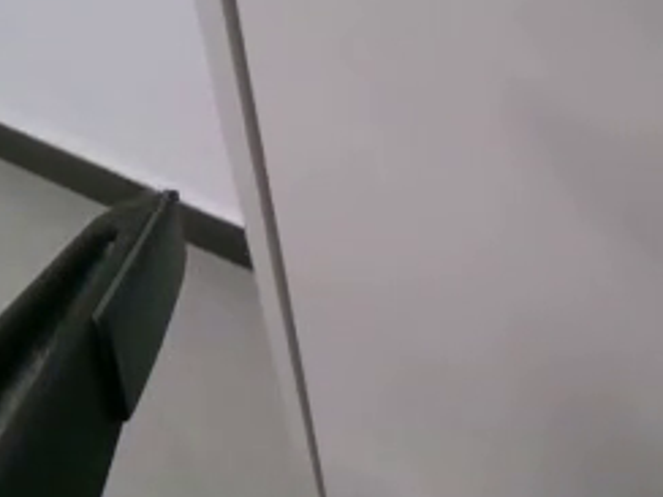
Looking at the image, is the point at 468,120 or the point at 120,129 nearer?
the point at 468,120

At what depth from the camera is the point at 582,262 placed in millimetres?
262

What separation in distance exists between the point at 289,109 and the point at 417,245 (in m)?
0.06

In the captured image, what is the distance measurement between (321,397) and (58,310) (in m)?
0.34

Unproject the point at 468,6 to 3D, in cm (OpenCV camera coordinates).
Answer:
(3.3, -5.9, 21.3)

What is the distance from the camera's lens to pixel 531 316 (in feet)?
0.97

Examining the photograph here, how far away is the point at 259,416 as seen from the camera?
942 millimetres

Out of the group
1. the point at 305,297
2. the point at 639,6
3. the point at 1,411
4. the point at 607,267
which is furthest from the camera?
the point at 305,297

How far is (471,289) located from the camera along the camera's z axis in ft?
0.99

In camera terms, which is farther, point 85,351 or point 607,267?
point 607,267

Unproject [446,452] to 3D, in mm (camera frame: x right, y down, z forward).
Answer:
(55, 97, 417)

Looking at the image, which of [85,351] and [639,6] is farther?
[639,6]

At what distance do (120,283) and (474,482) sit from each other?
0.35 m

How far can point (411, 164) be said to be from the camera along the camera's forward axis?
10.57 inches

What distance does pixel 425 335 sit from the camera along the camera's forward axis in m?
0.34

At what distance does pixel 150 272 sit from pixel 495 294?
0.20 m

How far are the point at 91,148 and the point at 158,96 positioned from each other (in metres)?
0.17

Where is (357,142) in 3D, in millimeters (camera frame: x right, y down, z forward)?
(8, -32, 273)

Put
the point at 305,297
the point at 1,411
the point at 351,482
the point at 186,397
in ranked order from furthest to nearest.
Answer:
the point at 186,397 > the point at 351,482 > the point at 305,297 > the point at 1,411

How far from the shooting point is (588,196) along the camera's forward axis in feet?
0.79

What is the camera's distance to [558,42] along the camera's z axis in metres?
0.21

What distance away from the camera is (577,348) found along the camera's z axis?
0.30 metres

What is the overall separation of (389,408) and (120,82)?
59.5cm
